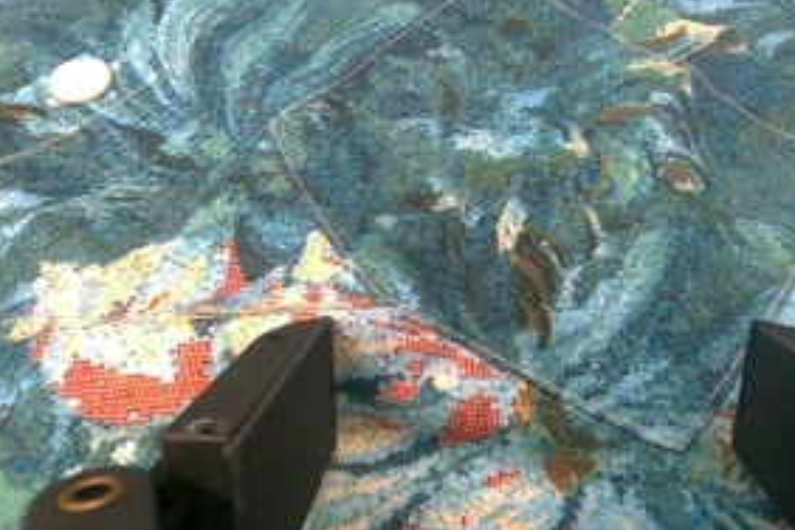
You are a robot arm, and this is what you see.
- How wide does the white button near [77, 80] measure in cm? Tell me briefly.
- Best guess: 1.4 cm.
- depth of the white button near [77, 80]
I need it in cm. Tell me briefly.
- About 13.6 cm.
- What depth does the camera see the chest pocket near [584, 212] at in cm? Answer in a sentence.
- It's about 12.0 cm away.
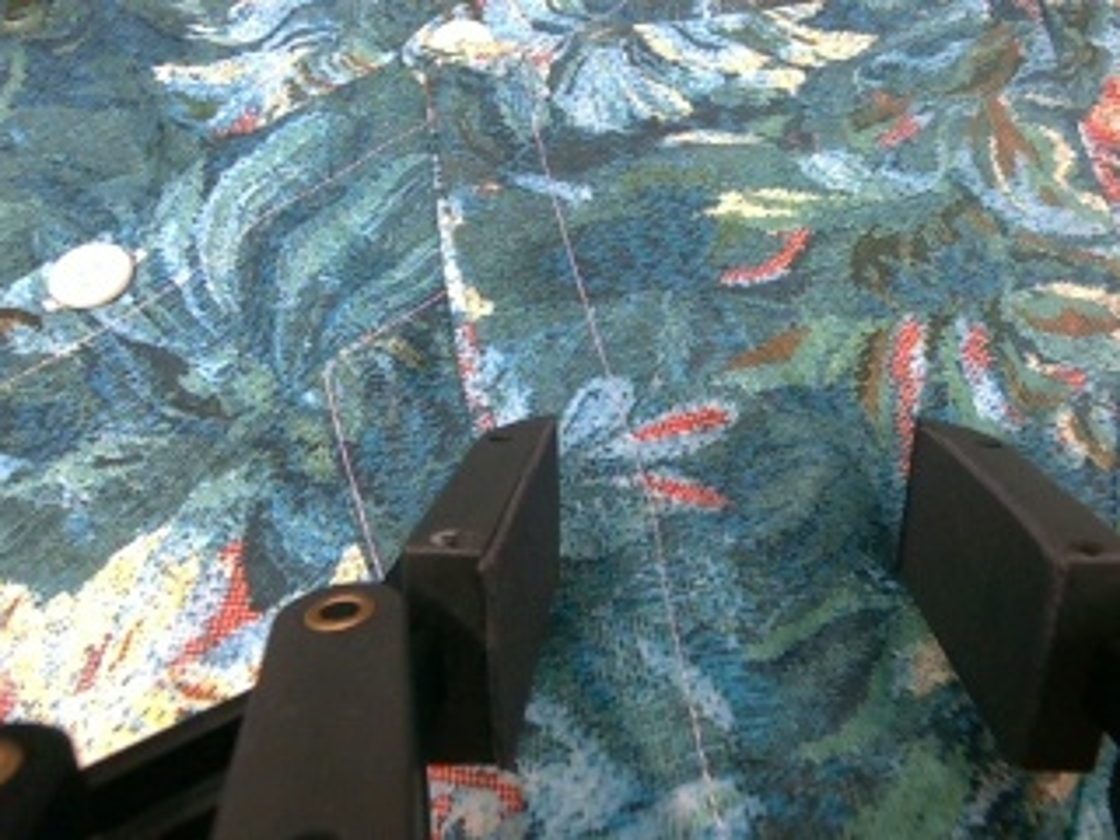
- depth of the white button near [89, 274]
I need it in cm. Tell me briefly.
- About 11.4 cm.
